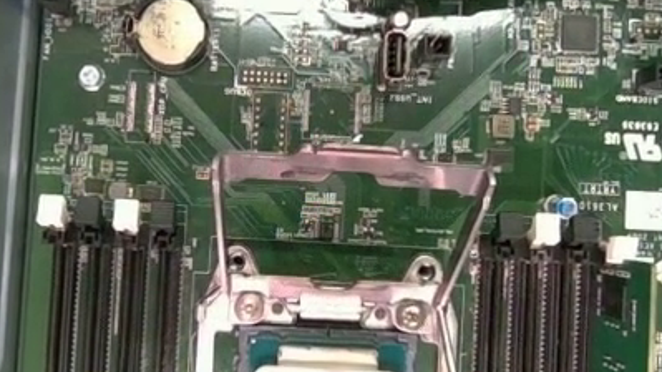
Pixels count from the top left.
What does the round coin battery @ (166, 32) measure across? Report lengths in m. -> I'd put it at 0.02 m.
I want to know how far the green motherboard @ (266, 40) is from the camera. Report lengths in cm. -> I'd say 20 cm.
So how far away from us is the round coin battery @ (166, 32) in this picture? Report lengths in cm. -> I'd estimate 19 cm.
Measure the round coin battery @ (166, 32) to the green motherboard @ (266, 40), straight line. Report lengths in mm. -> It's about 29 mm.
